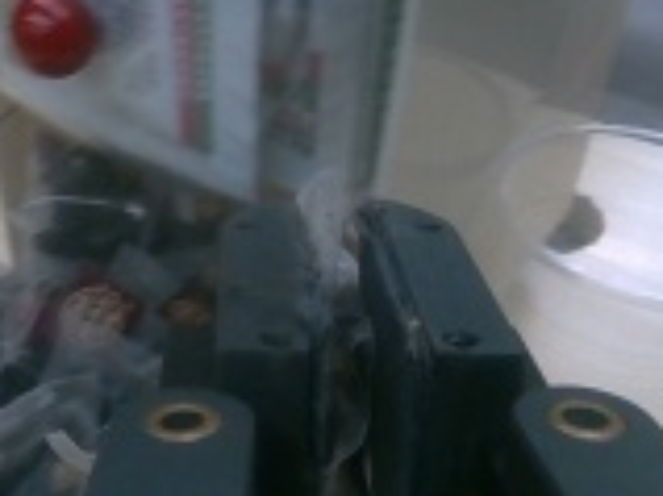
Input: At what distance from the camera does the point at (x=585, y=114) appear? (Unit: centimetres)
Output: 30.2 cm from the camera.
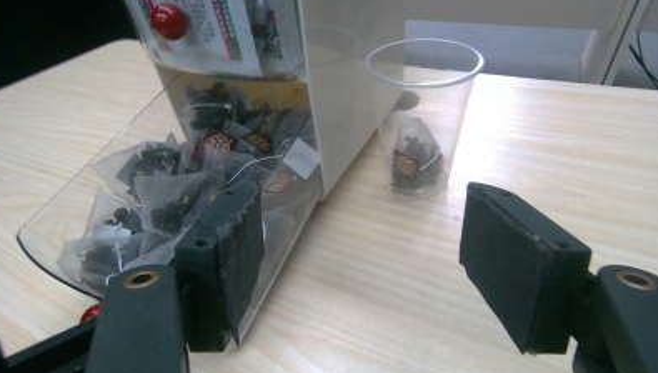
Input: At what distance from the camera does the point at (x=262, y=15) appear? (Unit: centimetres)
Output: 17.2 cm from the camera.
